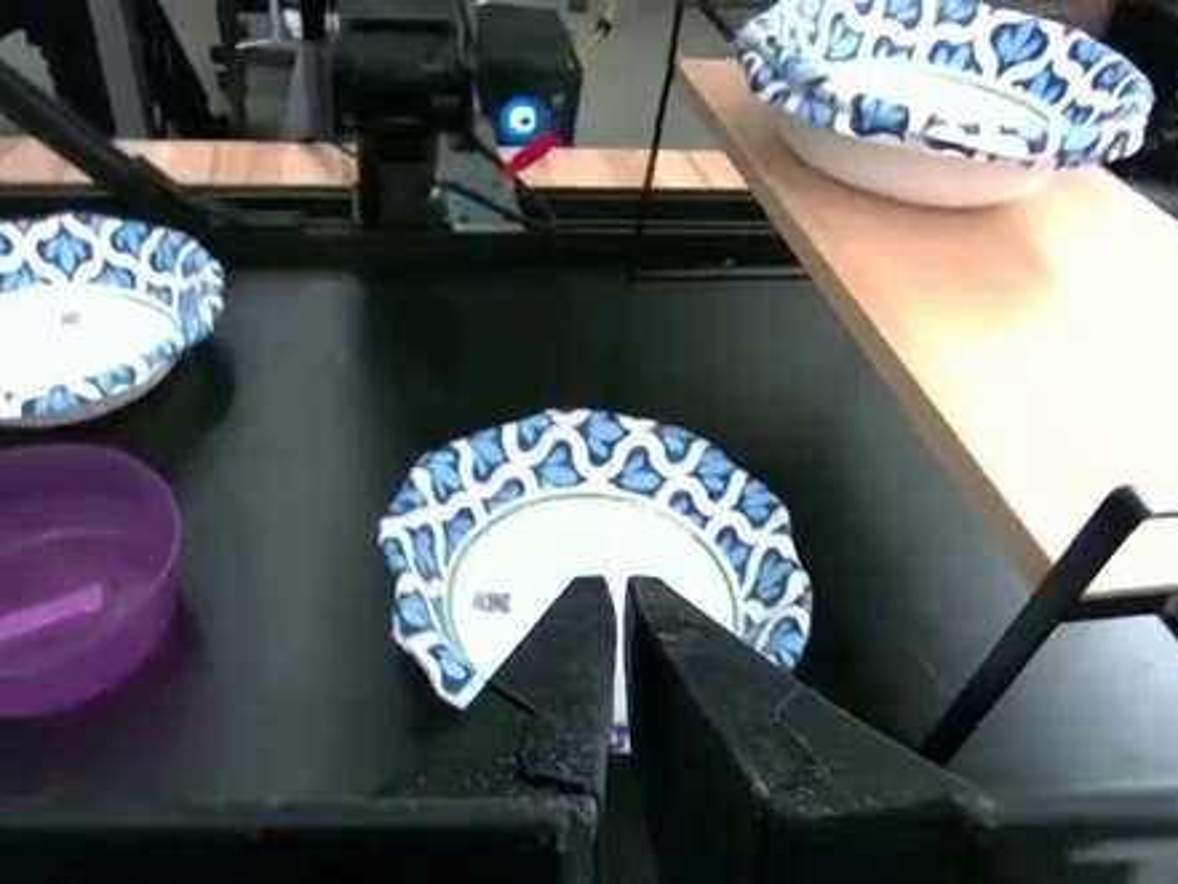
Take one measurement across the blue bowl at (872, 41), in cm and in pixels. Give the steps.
Real size ≈ 17.8 cm
Edge pixels: (738, 40), (1149, 109)
Size in pixels = √((1149 - 738)² + (109 - 40)²) = 417 px
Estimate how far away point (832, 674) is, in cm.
37.6
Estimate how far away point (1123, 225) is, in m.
0.392
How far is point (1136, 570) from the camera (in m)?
0.227
